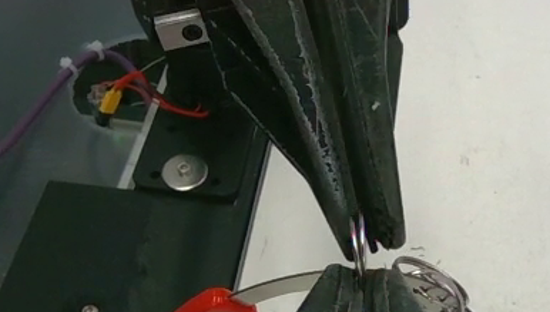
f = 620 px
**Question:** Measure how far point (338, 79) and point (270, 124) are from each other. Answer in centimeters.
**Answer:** A string stretched from point (338, 79) to point (270, 124) would measure 3.9 cm.

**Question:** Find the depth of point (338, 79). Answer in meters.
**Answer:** Point (338, 79) sits 0.138 m from the camera.

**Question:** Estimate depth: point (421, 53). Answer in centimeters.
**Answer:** The distance from the camera to point (421, 53) is 50.3 cm.

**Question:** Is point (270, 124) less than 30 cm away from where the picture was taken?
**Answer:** yes

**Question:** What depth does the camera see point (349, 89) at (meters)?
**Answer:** The depth of point (349, 89) is 0.137 m.

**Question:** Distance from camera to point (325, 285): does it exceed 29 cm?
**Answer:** no

